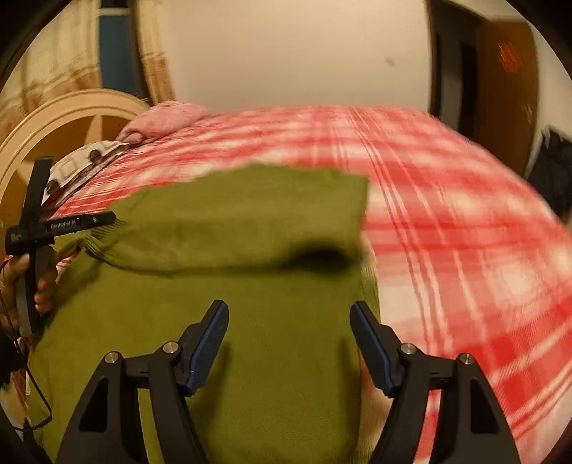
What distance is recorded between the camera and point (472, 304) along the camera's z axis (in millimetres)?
133

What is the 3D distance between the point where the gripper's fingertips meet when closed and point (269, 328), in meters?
0.028

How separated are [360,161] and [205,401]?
0.391m

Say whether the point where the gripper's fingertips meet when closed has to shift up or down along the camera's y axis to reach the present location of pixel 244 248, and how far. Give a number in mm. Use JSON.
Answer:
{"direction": "up", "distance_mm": 34}

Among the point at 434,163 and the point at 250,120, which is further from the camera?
the point at 250,120

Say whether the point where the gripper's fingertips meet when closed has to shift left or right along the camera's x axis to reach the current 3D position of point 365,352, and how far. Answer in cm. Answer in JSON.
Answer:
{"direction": "right", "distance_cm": 3.4}

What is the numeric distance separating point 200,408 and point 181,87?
7.004 feet

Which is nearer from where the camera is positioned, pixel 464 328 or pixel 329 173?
pixel 464 328

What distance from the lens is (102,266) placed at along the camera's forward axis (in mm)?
210

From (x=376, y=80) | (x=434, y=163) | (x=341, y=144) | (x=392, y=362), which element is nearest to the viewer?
(x=392, y=362)

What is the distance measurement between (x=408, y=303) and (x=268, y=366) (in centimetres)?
11.2

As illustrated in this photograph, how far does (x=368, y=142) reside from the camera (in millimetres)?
436

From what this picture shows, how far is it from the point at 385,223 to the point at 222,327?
0.197m

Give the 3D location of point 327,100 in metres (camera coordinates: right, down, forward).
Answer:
(0.350, -1.291, 1.621)

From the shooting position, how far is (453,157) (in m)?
0.389

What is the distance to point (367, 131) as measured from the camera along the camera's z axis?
523mm

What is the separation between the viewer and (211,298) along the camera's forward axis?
6.57 inches

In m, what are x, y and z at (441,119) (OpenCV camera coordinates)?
(2.535, -2.097, 2.515)

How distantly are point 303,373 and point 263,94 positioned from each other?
202.8cm

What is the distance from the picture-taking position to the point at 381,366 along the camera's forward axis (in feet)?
0.228

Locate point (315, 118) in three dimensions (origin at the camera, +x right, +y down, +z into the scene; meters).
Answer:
(0.102, -0.478, 0.719)

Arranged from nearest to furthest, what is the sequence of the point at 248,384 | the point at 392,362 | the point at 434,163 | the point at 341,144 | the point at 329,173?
the point at 392,362 → the point at 248,384 → the point at 329,173 → the point at 434,163 → the point at 341,144

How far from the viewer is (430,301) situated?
0.145m

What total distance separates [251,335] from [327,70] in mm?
2080

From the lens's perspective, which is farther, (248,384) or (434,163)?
(434,163)

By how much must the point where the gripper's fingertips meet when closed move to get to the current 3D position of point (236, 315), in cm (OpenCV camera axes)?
(-4.0, 1.5, 2.4)

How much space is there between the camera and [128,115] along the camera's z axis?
39.74 inches
